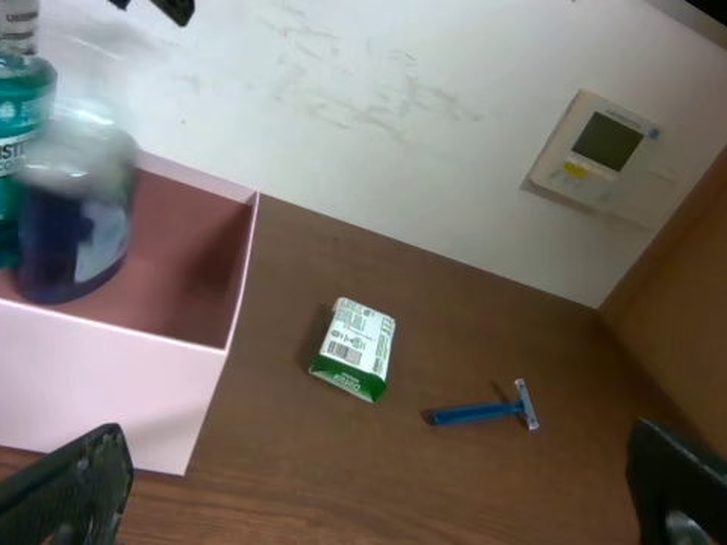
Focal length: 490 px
Question: Find the distance between the surface at (x=483, y=342) and the camera. Use inches.
Answer: I'd estimate 20.7 in.

Question: which of the surface at (x=76, y=509) and the surface at (x=299, y=165) does the camera see from farther away
Answer: The surface at (x=299, y=165) is more distant.

Question: is the camera less than 10 in away from the surface at (x=146, y=58)
True or false?
Answer: false

Question: What is the distance between the camera and the surface at (x=303, y=289) (inches)?
Answer: It's roughly 18.4 in from the lens.

Question: Can you tell if the surface at (x=505, y=109) is closer to the camera than the surface at (x=155, y=24)? True or false?
Answer: false

